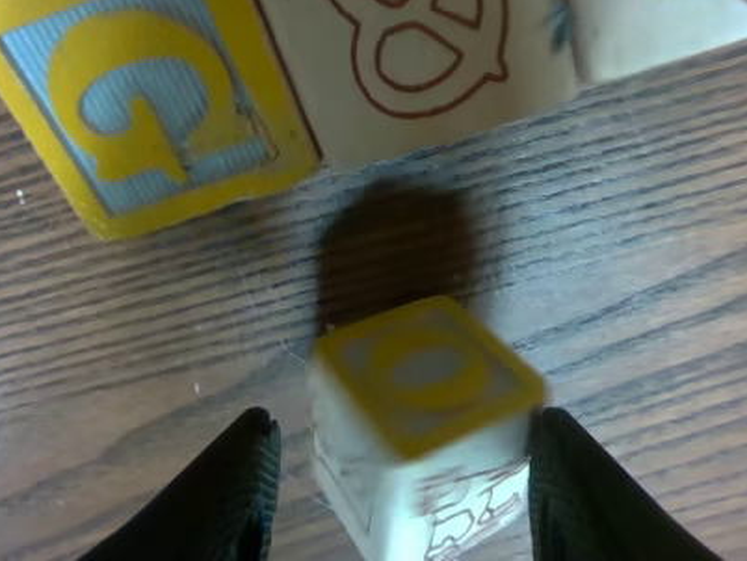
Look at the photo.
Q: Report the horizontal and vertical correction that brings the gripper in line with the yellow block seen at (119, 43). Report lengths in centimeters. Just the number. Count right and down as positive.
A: -2.8, -6.2
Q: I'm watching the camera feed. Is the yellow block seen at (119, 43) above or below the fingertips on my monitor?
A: above
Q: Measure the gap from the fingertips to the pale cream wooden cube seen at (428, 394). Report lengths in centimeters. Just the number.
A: 1.0
